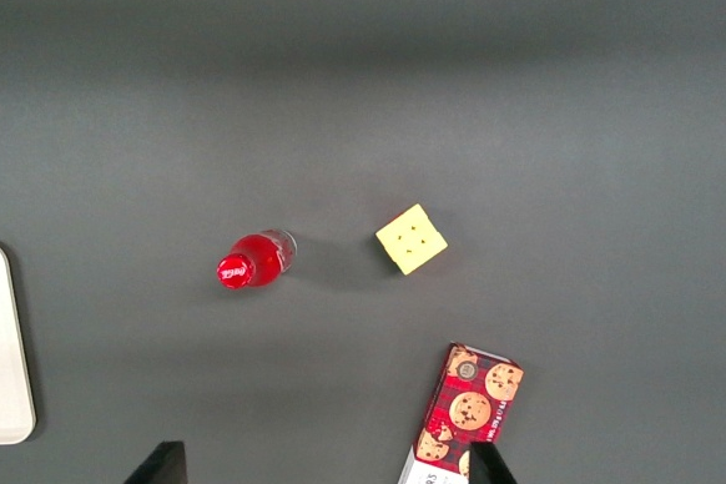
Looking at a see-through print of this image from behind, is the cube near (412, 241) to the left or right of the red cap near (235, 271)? Left.
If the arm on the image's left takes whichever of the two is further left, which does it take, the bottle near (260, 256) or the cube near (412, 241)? The bottle.
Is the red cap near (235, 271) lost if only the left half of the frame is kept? No.
